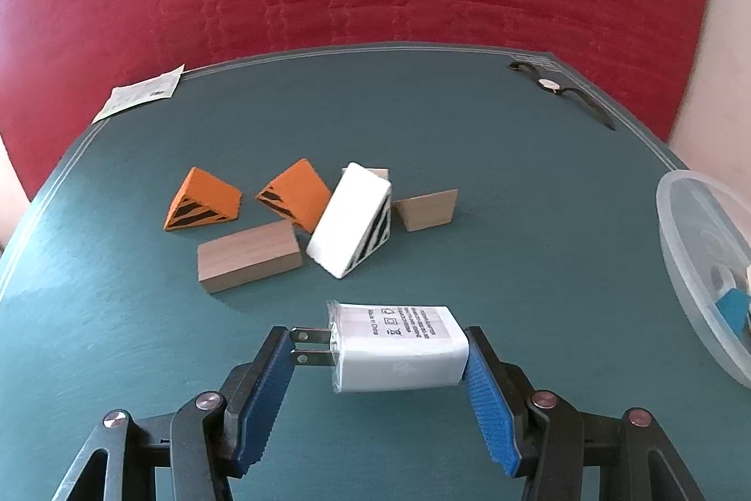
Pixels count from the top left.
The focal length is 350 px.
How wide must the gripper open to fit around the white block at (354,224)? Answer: ~3.8 centimeters
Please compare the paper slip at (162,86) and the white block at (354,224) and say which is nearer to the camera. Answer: the white block
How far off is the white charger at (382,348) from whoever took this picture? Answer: ~9.9 centimeters
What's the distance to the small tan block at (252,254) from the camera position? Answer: ~17.9 centimeters
